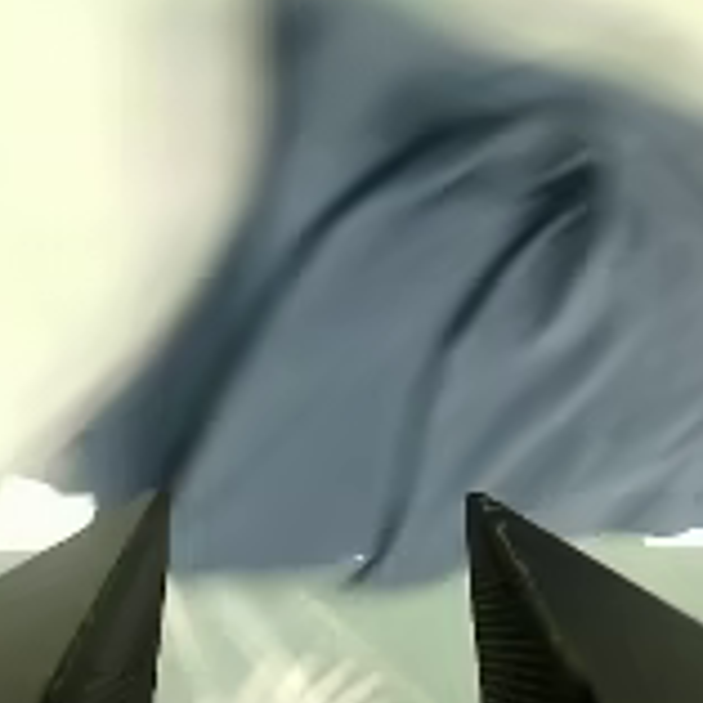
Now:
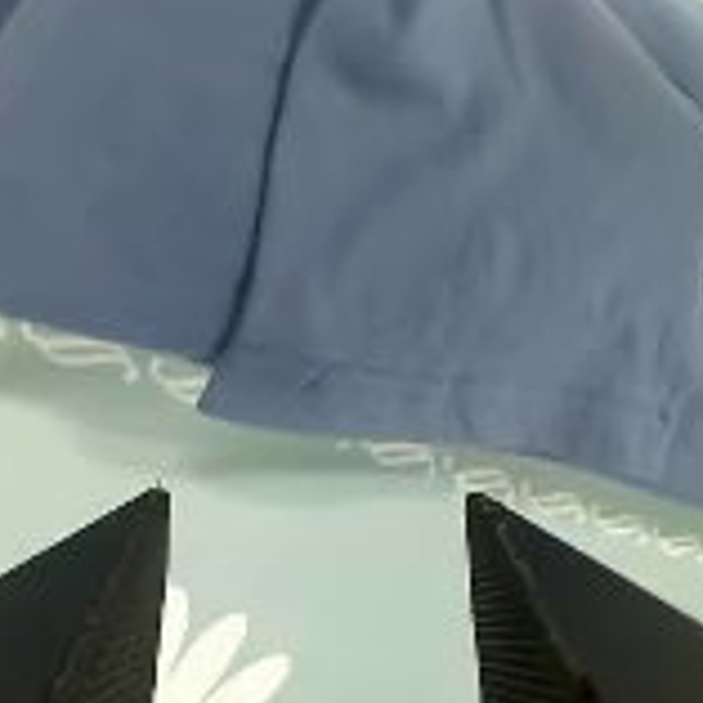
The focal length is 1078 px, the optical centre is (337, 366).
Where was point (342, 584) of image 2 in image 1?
[428, 624]
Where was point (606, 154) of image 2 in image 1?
[702, 278]
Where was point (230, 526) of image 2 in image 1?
[350, 611]
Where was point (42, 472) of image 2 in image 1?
[217, 615]
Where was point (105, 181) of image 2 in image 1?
[276, 416]
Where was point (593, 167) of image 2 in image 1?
[687, 291]
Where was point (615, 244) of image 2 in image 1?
[693, 346]
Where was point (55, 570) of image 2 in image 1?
on the gripper
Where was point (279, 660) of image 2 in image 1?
[376, 679]
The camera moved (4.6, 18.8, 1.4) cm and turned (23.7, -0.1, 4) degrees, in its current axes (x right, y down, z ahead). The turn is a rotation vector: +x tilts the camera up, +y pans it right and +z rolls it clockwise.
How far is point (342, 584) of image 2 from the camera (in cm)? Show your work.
In image 1: (428, 624)
Lens distortion: small
With the camera's turn undone = (428, 624) rotated by (-23.7, 0.1, -4) degrees = (490, 1173)
Disparity in y = 1173 - 584 = 589 px
Pixels from centre = 1173 - 366 = 807 px
Depth = (focal length * move down - pixels from centre * move ahead) / disparity = (1078 * 18.8 - 807 * 1.4) / 589 = (20266.4 - 1129.8) / 589 = 19136.6 / 589 = 32.5 cm
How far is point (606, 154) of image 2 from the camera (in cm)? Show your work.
In image 1: (702, 278)
Lens distortion: small
With the camera's turn undone = (702, 278) rotated by (-23.7, 0.1, -4) degrees = (731, 710)
Disparity in y = 710 - 154 = 556 px
Pixels from centre = 710 - 366 = 344 px
Depth = (focal length * move down - pixels from centre * move ahead) / disparity = (1078 * 18.8 - 344 * 1.4) / 556 = (20266.4 - 481.6) / 556 = 19784.8 / 556 = 35.6 cm
